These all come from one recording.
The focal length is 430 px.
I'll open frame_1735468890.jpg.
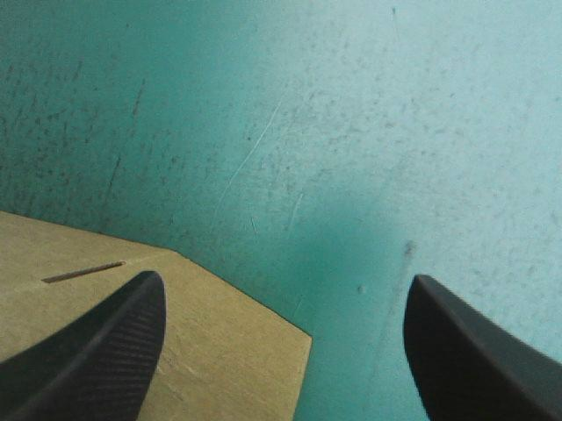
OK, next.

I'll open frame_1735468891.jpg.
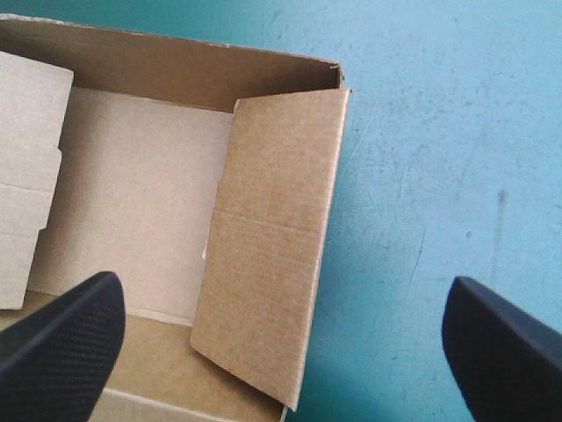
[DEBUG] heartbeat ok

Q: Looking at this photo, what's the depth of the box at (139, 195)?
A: roughly 358 millimeters
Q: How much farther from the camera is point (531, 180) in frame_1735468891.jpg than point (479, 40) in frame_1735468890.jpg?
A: 71 millimeters
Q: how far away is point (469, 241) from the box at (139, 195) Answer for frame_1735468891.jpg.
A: roughly 260 millimeters
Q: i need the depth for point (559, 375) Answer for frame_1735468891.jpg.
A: roughly 77 millimeters
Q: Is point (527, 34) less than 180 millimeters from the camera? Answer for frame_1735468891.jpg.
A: no
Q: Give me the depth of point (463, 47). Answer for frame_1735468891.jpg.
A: roughly 343 millimeters
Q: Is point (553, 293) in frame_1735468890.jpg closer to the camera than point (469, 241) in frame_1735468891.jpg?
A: yes
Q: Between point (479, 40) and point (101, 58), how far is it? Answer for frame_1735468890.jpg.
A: roughly 236 millimeters
